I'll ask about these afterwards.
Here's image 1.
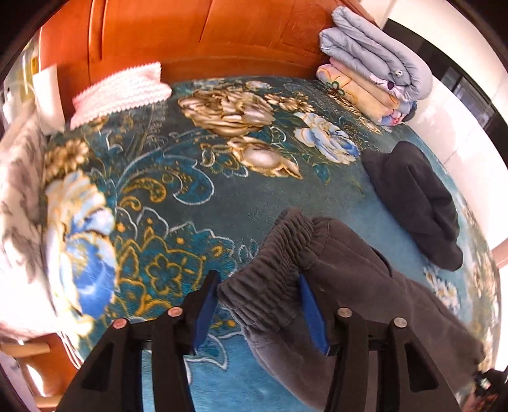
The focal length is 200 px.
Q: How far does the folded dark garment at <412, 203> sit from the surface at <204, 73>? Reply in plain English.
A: My estimate is 23.7 inches.
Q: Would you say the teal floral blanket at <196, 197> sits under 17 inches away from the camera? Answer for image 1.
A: Yes.
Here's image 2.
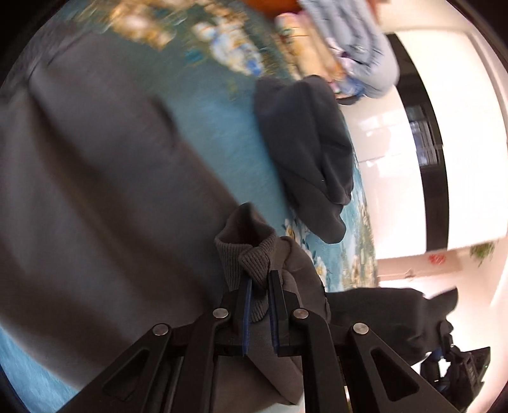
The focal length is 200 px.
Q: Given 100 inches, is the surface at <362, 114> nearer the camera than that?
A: Yes.
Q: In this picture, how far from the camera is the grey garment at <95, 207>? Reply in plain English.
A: Close to 3.9 inches.
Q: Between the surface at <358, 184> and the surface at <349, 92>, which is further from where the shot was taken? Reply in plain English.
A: The more distant is the surface at <358, 184>.
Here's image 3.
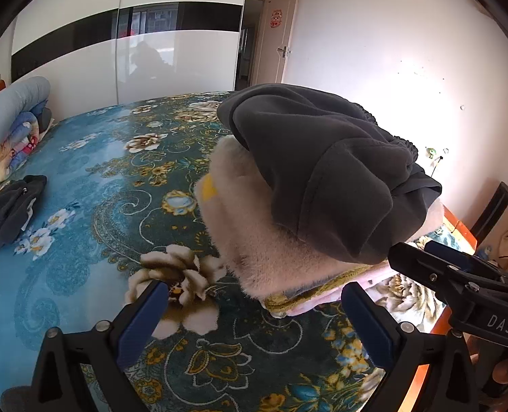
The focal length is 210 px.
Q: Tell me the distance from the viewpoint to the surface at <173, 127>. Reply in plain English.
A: Around 28.3 inches.
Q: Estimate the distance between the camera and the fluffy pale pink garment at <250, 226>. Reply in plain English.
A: The fluffy pale pink garment at <250, 226> sits about 5.5 inches away.
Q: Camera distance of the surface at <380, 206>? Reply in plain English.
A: Its depth is about 3.2 inches.
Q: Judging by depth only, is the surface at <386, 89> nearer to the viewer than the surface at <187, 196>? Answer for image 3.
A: No.
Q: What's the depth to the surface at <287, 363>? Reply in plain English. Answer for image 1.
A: That's 4.2 inches.
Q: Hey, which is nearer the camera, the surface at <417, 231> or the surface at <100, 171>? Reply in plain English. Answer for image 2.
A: That would be the surface at <100, 171>.
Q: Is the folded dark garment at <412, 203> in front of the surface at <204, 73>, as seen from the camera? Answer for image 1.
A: Yes.
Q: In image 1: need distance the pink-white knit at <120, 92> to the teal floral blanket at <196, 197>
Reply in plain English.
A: 12.6 inches or so.
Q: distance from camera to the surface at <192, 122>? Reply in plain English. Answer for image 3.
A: Approximately 30.5 inches.
